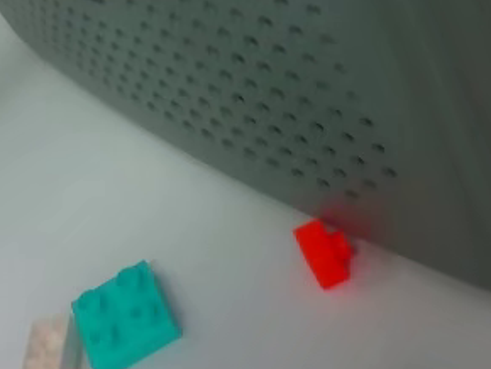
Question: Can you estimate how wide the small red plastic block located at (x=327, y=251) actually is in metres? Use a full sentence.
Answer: From the image, the width of the small red plastic block located at (x=327, y=251) is estimated at 0.015 m.

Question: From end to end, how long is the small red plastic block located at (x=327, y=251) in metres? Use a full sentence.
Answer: From one end to the other, the small red plastic block located at (x=327, y=251) is roughly 0.021 m.

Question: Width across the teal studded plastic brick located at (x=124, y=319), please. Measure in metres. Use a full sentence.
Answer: Side to side, the width of the teal studded plastic brick located at (x=124, y=319) is about 0.031 m.

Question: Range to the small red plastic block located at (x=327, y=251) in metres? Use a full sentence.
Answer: The depth of the small red plastic block located at (x=327, y=251) is 0.329 m.

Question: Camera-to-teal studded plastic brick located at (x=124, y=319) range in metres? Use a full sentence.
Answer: From where the picture was taken, the teal studded plastic brick located at (x=124, y=319) is about 0.353 m away.

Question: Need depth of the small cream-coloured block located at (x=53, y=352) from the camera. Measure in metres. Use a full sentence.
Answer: The camera depth at the small cream-coloured block located at (x=53, y=352) is 0.360 m.

